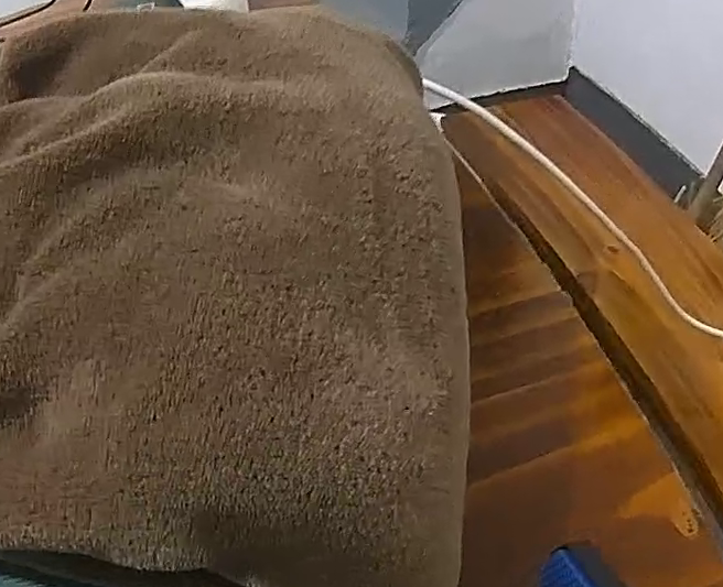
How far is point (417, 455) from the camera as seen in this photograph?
0.176 meters

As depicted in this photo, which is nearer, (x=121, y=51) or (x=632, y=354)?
(x=121, y=51)

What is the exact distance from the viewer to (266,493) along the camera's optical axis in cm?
16.2

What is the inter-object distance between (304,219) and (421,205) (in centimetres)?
4.3

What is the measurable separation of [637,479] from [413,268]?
11.7cm

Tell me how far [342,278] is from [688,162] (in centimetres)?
124.6

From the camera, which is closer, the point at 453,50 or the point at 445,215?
the point at 445,215

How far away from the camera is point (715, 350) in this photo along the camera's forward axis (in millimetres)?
661

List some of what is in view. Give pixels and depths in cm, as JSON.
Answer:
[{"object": "brown fleece garment", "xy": [163, 325], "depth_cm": 18.6}, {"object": "wooden table", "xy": [538, 446], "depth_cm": 24.6}]

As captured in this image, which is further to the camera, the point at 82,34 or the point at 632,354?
the point at 632,354

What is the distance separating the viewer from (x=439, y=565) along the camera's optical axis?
0.170 m

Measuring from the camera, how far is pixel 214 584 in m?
0.195

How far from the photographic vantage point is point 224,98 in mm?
242

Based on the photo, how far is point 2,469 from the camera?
17.0 centimetres

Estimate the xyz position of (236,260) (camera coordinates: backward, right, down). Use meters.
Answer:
(-0.198, -0.037, -0.010)

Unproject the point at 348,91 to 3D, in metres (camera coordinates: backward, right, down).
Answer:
(-0.256, -0.003, -0.078)

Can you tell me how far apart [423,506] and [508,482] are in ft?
0.248

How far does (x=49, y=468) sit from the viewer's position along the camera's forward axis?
0.169 m
